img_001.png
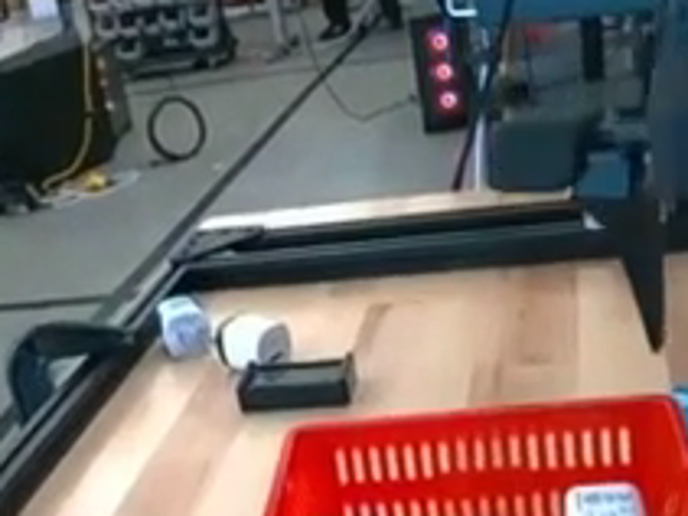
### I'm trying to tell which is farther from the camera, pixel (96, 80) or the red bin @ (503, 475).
Seen from the camera, of pixel (96, 80) and the red bin @ (503, 475) the further one is pixel (96, 80).

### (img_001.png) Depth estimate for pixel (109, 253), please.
The z-distance from the camera to pixel (109, 253) is 11.0 feet.

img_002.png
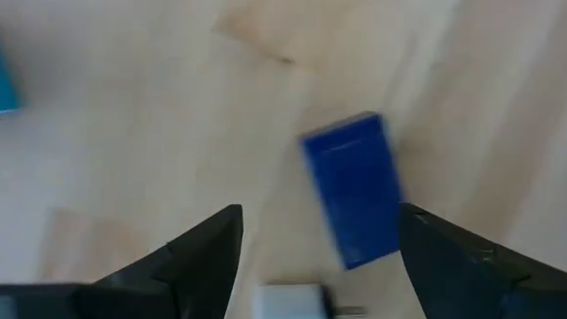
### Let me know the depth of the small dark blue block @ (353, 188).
The range from the camera to the small dark blue block @ (353, 188) is 0.4 feet.

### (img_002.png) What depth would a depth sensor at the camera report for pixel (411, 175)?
The camera is separated from pixel (411, 175) by 0.5 feet.

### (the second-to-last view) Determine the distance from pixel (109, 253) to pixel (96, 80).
Pixel (109, 253) and pixel (96, 80) sit about 3.2 feet from each other.

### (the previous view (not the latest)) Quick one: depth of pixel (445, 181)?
The camera sees pixel (445, 181) at a depth of 10.8 feet.

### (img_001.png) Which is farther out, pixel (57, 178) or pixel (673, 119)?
Depth comparison of pixel (57, 178) and pixel (673, 119): the farther is pixel (57, 178).

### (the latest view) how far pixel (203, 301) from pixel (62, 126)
The distance of pixel (203, 301) from pixel (62, 126) is about 0.3 feet.

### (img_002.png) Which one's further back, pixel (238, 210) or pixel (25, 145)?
When pixel (238, 210) and pixel (25, 145) are compared by camera distance, the farther is pixel (25, 145).

